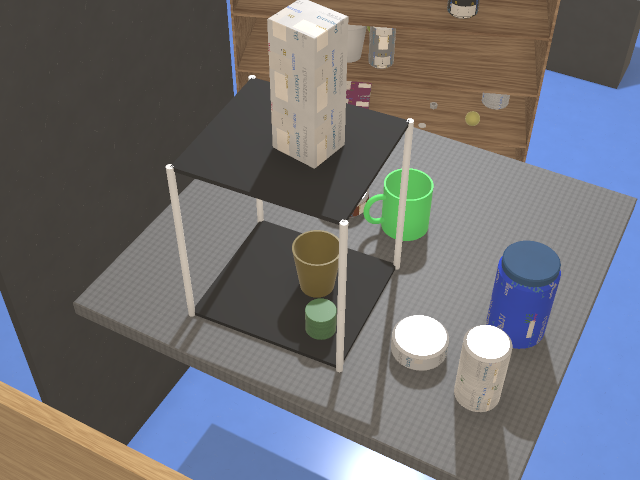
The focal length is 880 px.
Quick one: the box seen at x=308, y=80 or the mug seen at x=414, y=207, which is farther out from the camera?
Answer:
The mug
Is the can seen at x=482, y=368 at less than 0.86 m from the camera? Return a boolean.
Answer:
False
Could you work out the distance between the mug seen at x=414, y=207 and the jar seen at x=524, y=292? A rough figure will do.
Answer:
0.3 m
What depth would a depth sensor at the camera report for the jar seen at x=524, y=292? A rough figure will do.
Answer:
1.2 m
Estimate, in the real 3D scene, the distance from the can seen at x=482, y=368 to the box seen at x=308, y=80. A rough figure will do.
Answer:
0.4 m
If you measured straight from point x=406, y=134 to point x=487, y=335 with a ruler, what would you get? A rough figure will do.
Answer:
0.3 m
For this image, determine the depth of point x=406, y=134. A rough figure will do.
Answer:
1.3 m
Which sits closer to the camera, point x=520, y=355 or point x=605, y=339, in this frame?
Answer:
Point x=520, y=355
